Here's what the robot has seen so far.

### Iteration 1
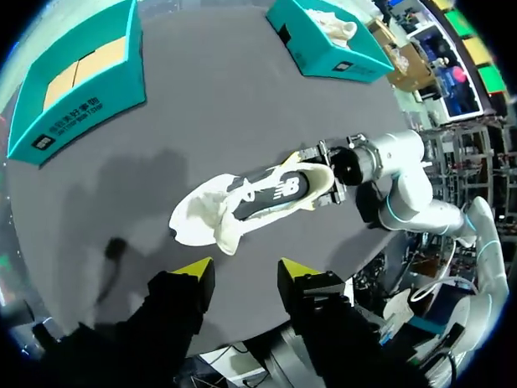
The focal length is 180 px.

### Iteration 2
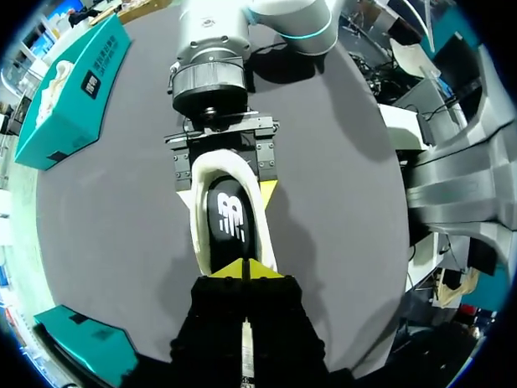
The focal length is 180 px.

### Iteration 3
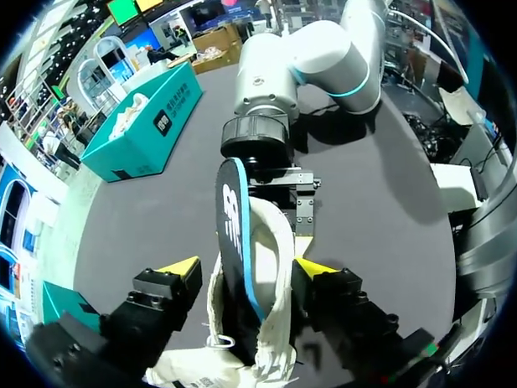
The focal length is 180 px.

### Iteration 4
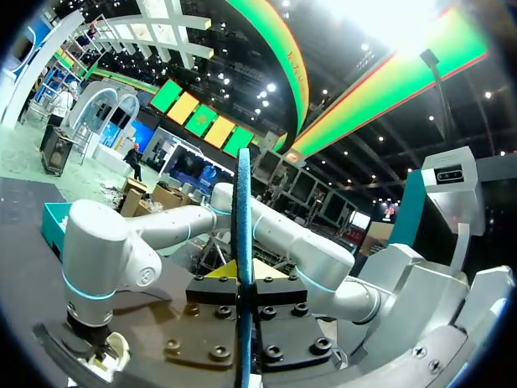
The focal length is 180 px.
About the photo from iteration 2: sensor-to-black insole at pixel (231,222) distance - 20.5 cm
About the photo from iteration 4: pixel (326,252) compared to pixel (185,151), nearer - Pixel (326,252)
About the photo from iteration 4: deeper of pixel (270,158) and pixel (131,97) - Pixel (131,97)
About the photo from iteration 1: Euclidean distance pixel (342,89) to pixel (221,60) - 37.2 cm
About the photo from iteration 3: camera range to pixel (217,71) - 65.6 cm
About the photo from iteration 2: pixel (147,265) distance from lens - 22.6 cm
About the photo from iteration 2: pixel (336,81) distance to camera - 29.8 cm
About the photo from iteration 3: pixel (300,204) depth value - 19.9 cm
